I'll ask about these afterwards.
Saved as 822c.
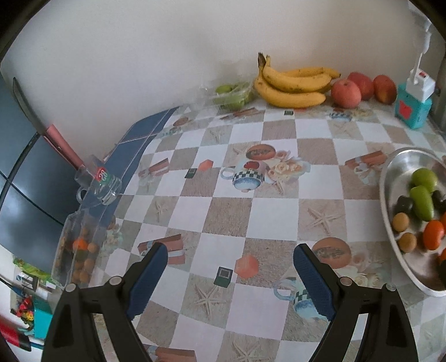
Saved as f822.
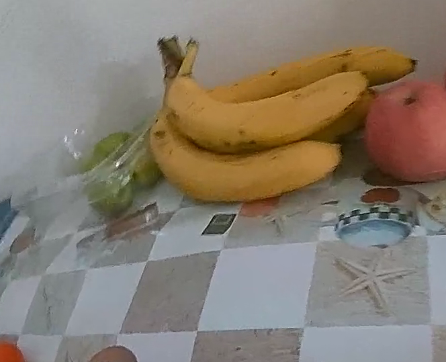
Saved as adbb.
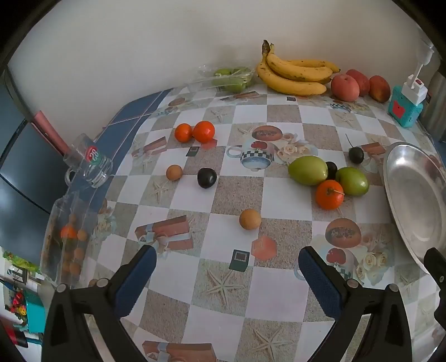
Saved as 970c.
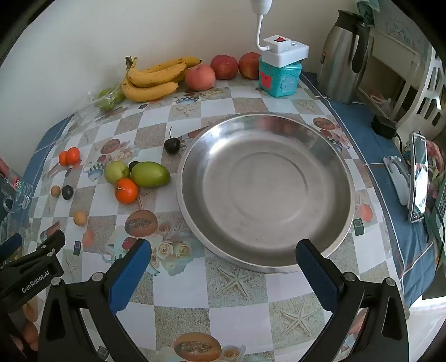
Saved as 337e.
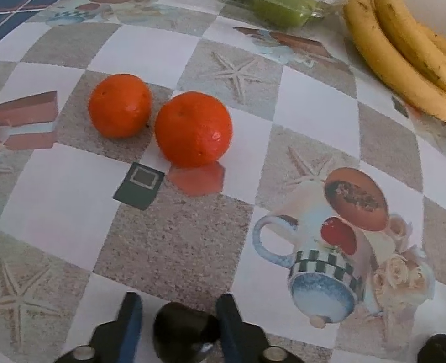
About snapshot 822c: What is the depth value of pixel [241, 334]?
0.143 metres.
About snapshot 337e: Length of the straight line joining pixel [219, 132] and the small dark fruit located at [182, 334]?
0.092 metres.
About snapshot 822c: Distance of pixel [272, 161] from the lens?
0.282 metres.
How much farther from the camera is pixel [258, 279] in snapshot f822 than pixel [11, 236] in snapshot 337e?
0.125 metres.
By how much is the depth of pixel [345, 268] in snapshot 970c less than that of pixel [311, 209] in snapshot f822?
0.112 metres.
